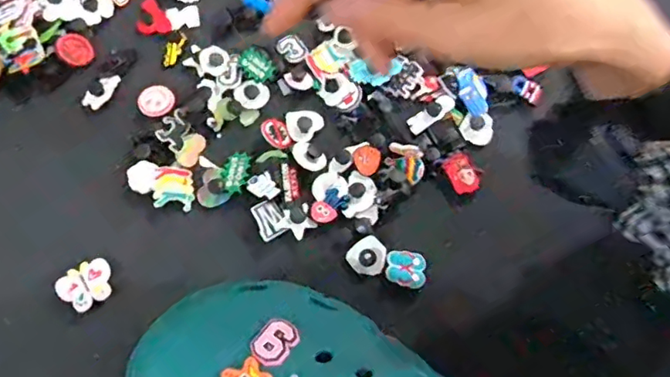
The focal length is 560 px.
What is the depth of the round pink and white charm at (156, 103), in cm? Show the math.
Endpoints: (137, 100), (175, 100)
Actual size ≈ 3.0 cm
Apparent size = 175 - 137 = 38 px
Distance from the camera = focal length × actual size / apparent size = 560 × 3.0 / 38 = 44.2 cm
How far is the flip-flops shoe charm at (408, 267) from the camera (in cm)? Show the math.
Endpoints: (384, 270), (425, 270)
Actual size ≈ 2.8 cm
Apparent size = 425 - 384 = 41 px
Distance from the camera = focal length × actual size / apparent size = 560 × 2.8 / 41 = 38.2 cm
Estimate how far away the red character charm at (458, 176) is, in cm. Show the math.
Endpoints: (451, 154), (472, 193)
Actual size ≈ 3.2 cm
Apparent size = √((472 - 451)² + (193 - 154)²) = 44 px
Distance from the camera = focal length × actual size / apparent size = 560 × 3.2 / 44 = 40.7 cm
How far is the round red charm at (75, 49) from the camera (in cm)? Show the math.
Endpoints: (54, 50), (94, 50)
Actual size ≈ 3.1 cm
Apparent size = 94 - 54 = 40 px
Distance from the camera = focal length × actual size / apparent size = 560 × 3.1 / 40 = 43.4 cm
